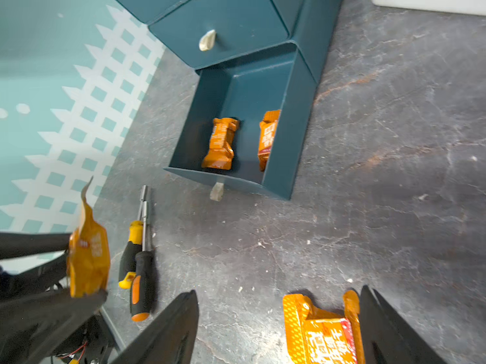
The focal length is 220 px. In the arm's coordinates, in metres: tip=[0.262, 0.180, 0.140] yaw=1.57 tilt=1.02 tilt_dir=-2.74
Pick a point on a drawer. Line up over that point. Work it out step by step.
Drawer: pixel (245, 21)
Where the gripper would land: (349, 303)
Error right in the image ≈ -0.049 m
Error up in the image ≈ 0.254 m
Image right, in the arm's axes = (cos(yaw), sin(yaw)) = (cos(1.57), sin(1.57)) = (0.001, 1.000)
Image up, in the arm's axes = (-sin(yaw), cos(yaw)) = (-1.000, 0.001)
Move = error right × image right + error up × image up = -0.049 × (0.001, 1.000) + 0.254 × (-1.000, 0.001) = (-0.254, -0.049) m
Goal = tip + move = (0.262, 0.180) + (-0.254, -0.049) = (0.008, 0.131) m
Length of the move = √((-0.254)² + (-0.049)²) = 0.259 m
Lined up already (within 0.02 m)? 0.259 ≥ 0.02, so no
